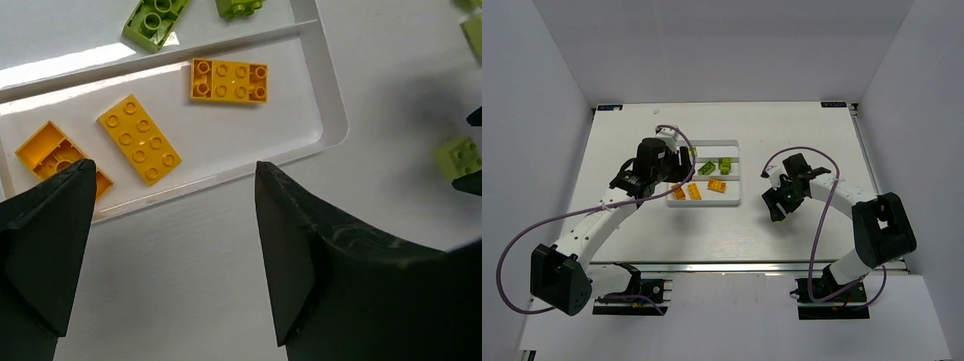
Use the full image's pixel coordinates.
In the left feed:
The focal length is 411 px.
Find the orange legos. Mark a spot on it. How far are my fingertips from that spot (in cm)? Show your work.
Where the fingertips would meet: pixel (173, 170), depth ≈ 14.9 cm
Orange legos: pixel (139, 139), depth ≈ 30.2 cm
Forward = object depth − fingertip depth = 30.2 − 14.9 = 15.3 cm
Right of the fingertips ≈ -3.1 cm
Down from the fingertips ≈ -0.5 cm
Total distance = √(forward² + right² + down²) = √(15.3² + (-3.1)² + (-0.5)²) = 15.6 cm
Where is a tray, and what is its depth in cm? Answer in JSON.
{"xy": [301, 120], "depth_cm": 35.8}
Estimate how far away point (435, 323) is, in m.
0.046
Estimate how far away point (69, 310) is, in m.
0.118
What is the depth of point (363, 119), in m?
0.377
